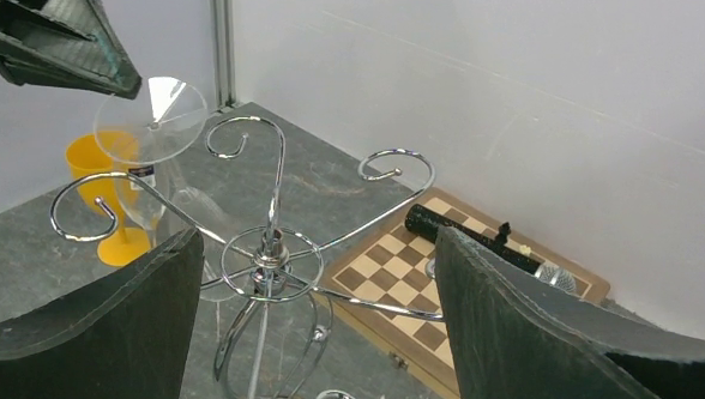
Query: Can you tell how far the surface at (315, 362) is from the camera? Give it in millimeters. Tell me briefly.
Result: The distance between the lens and the surface at (315, 362) is 593 millimeters.
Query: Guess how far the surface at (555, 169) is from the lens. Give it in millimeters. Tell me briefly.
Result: The distance between the lens and the surface at (555, 169) is 715 millimeters.
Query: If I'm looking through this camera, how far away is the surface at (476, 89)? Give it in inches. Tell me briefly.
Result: The surface at (476, 89) sits 28.8 inches from the camera.
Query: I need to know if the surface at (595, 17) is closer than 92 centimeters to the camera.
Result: yes
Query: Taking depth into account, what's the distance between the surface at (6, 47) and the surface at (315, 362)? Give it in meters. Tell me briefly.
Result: The distance of the surface at (6, 47) from the surface at (315, 362) is about 0.449 meters.
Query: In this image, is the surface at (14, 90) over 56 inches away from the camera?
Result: no
